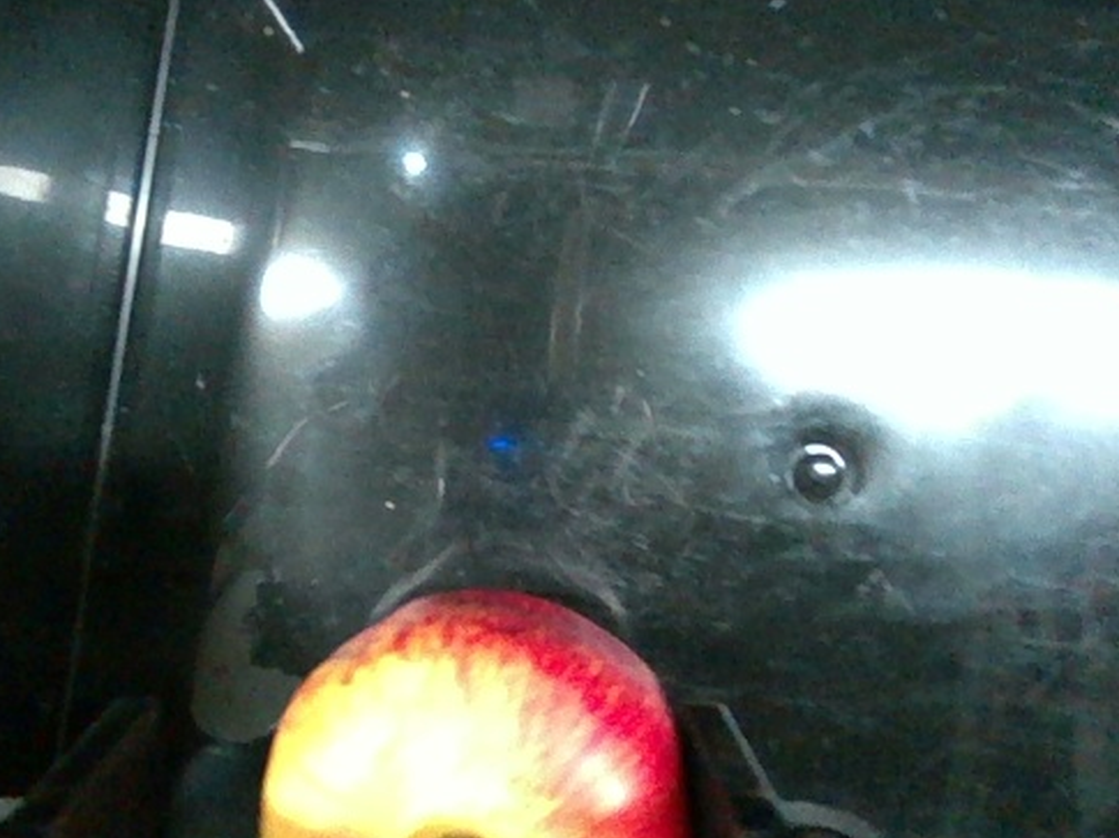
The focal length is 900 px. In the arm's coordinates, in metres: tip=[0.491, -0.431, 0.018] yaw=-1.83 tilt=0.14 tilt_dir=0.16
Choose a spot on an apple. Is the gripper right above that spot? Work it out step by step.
Apple: pixel (474, 797)
Where the gripper would land: (421, 770)
Offset right in the image ~ 0.012 m
Offset up in the image ~ 0.013 m (measured in the arm's xy plane; from this camera angle, the point appears below the landing spot)
Image right, in the arm's axes = (cos(yaw), sin(yaw)) = (cos(-1.83), sin(-1.83)) = (-0.256, -0.967)
Image up, in the arm's axes = (-sin(yaw), cos(yaw)) = (0.967, -0.256)
Move = offset right * image right + offset up * image up = 0.012 * (-0.256, -0.967) + 0.013 * (0.967, -0.256) = (0.009, -0.015) m
New position = tip + move = (0.491, -0.431) + (0.009, -0.015) = (0.500, -0.446) m
Distance to move = sqrt(0.009**2 + (-0.015)**2) = 0.017 m
Lined up (within 0.02 m)? 0.017 < 0.02, so yes
